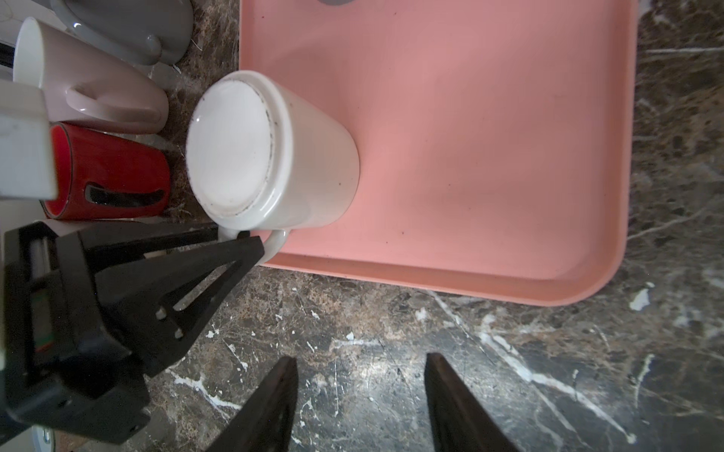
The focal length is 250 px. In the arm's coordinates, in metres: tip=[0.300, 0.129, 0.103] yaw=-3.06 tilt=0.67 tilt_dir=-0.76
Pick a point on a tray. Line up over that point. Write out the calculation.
Tray: at (479, 96)
Where the gripper would land: (420, 302)
Error right in the image ~ 0.037 m
Error up in the image ~ 0.125 m
Image right, in the arm's axes = (cos(yaw), sin(yaw)) = (cos(-3.06), sin(-3.06)) = (-0.997, -0.082)
Image up, in the arm's axes = (-sin(yaw), cos(yaw)) = (0.082, -0.997)
Move = error right * image right + error up * image up = 0.037 * (-0.997, -0.082) + 0.125 * (0.082, -0.997) = (-0.027, -0.128) m
New position = tip + move = (0.300, 0.129) + (-0.027, -0.128) = (0.273, 0.001) m
Length of the move = sqrt((-0.027)**2 + (-0.128)**2) = 0.131 m
Lined up before moving (within 0.02 m)? 0.131 >= 0.02, so no
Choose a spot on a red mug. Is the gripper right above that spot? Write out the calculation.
Red mug: at (114, 174)
Where the gripper would land: (420, 302)
Error right in the image ~ -0.290 m
Error up in the image ~ 0.099 m
Image right, in the arm's axes = (cos(yaw), sin(yaw)) = (cos(-3.06), sin(-3.06)) = (-0.997, -0.082)
Image up, in the arm's axes = (-sin(yaw), cos(yaw)) = (0.082, -0.997)
Move = error right * image right + error up * image up = -0.290 * (-0.997, -0.082) + 0.099 * (0.082, -0.997) = (0.297, -0.075) m
New position = tip + move = (0.300, 0.129) + (0.297, -0.075) = (0.597, 0.054) m
Length of the move = sqrt(0.297**2 + (-0.075)**2) = 0.306 m
Lined up (within 0.02 m)? 0.306 >= 0.02, so no
